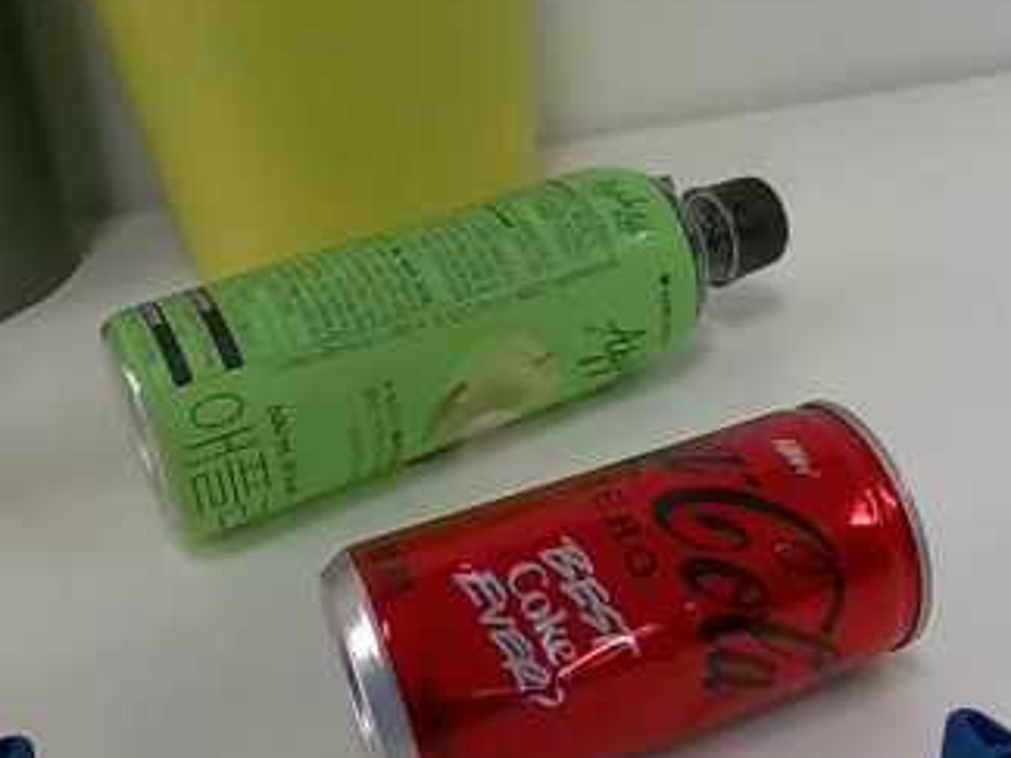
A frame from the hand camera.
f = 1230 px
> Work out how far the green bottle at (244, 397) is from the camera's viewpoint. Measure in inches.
about 11.9in
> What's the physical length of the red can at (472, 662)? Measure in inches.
about 4.2in
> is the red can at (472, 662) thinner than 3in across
yes
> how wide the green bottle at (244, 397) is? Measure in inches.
about 2.3in
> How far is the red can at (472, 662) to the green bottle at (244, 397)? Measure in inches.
about 4.8in
